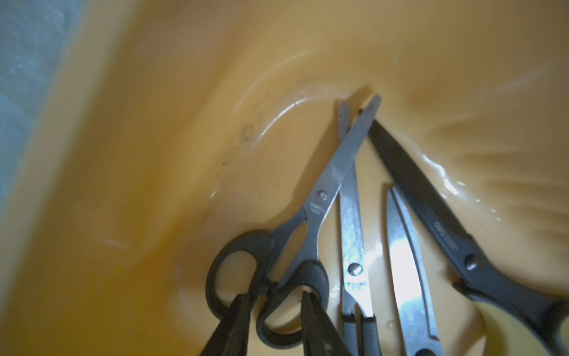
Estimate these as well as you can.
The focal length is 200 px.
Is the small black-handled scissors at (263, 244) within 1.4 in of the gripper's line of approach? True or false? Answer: true
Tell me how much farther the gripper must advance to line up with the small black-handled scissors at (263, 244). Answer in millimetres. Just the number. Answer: 16
